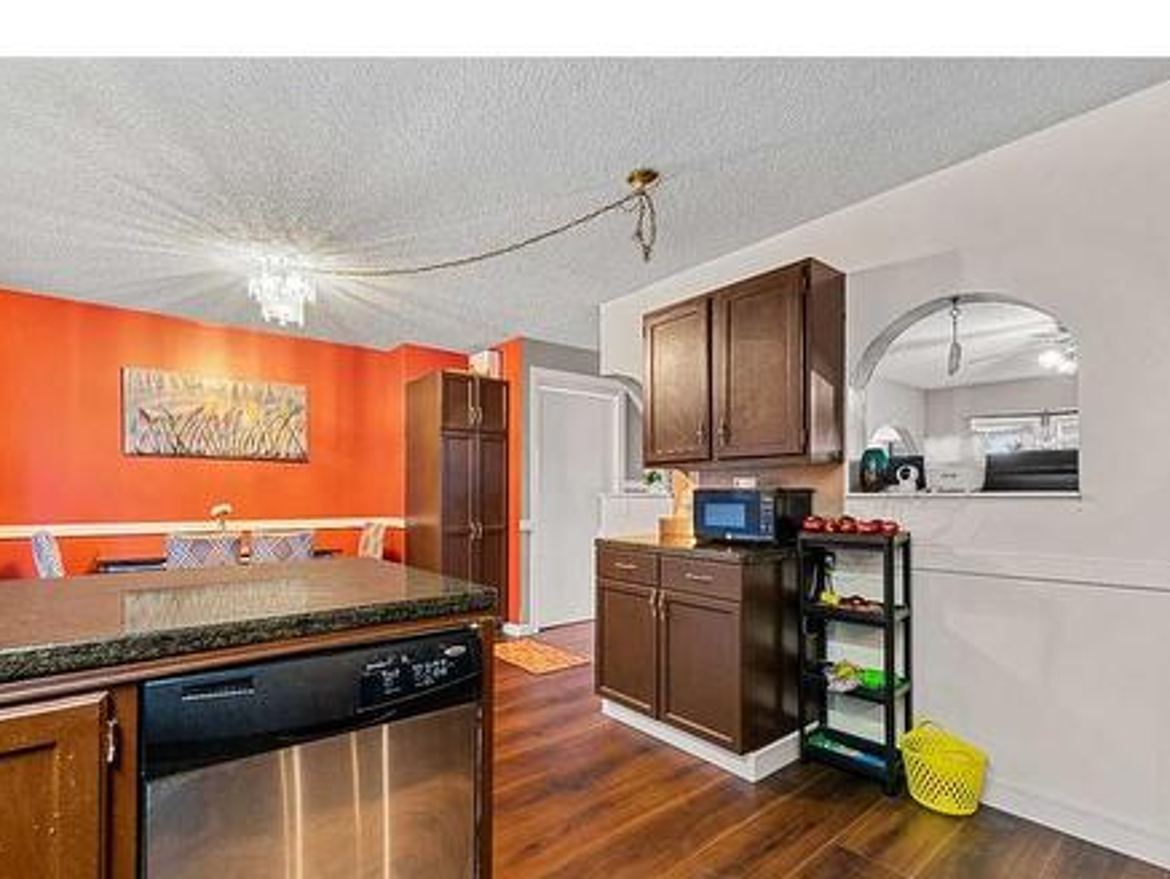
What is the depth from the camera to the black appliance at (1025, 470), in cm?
217.6
